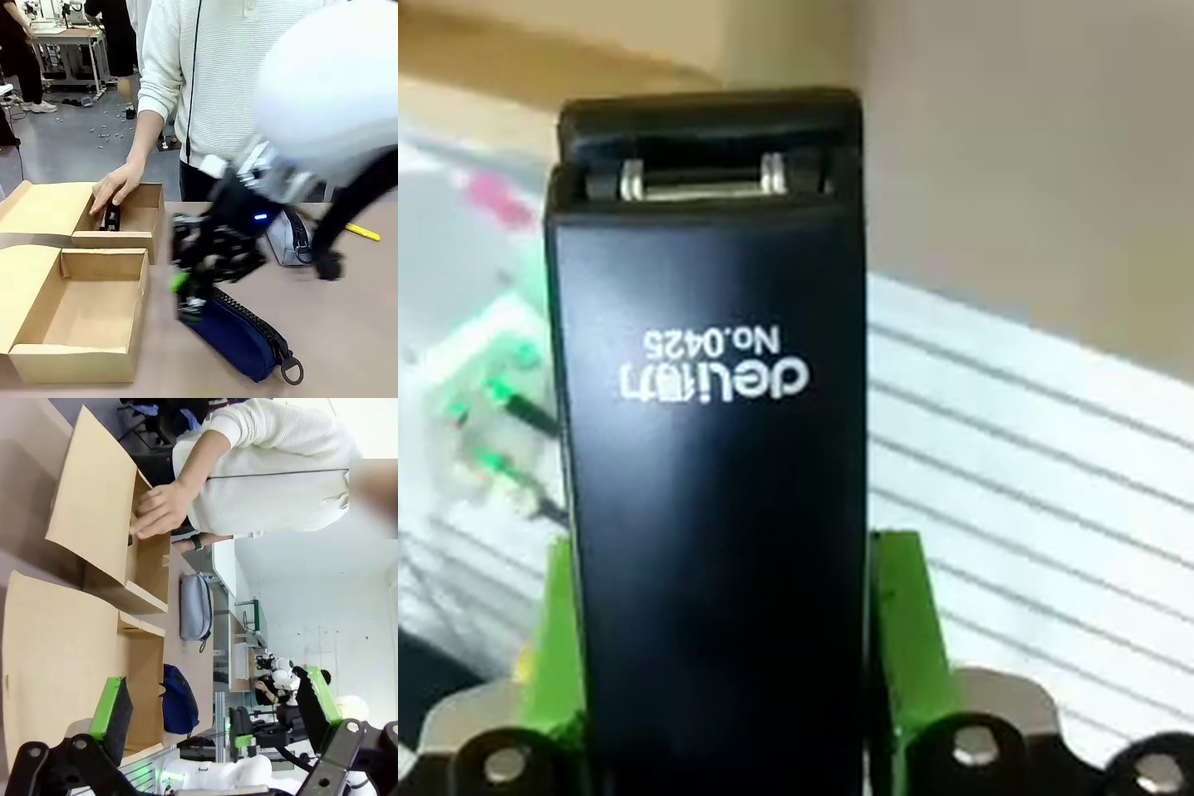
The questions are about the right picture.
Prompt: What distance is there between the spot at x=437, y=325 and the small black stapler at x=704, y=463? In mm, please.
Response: approx. 495 millimetres

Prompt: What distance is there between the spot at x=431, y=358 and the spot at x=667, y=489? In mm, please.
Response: approx. 487 millimetres

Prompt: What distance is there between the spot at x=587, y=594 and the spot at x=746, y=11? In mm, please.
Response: approx. 179 millimetres

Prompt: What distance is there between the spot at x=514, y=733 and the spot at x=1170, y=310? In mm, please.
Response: approx. 260 millimetres

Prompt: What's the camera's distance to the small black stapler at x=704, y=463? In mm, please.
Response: approx. 115 millimetres

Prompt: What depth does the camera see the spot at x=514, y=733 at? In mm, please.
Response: approx. 118 millimetres

